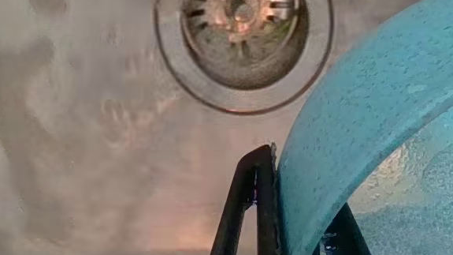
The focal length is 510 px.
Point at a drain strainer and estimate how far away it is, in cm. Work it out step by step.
Position in the image: (245, 2)
Endpoints: (157, 27), (330, 9)
Apparent span = √((330 − 157)² + (27 − 9)²) = 174 px
True span ≈ 10.8 cm
Distance = focal length × true span / apparent span = 510 × 10.8 / 174 = 31.7 cm
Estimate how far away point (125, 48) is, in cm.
29.0
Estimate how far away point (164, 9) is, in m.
0.289
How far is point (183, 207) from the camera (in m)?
0.325
